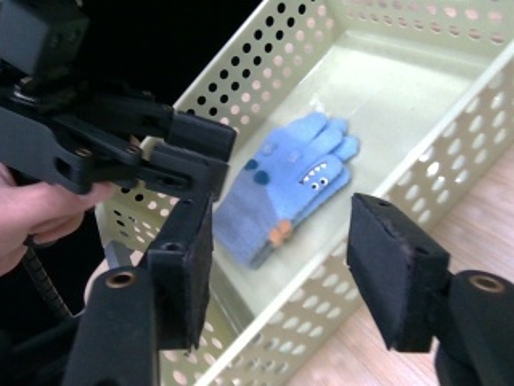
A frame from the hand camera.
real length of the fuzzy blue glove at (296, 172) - 13.7 cm
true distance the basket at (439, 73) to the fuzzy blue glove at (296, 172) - 12.8 cm
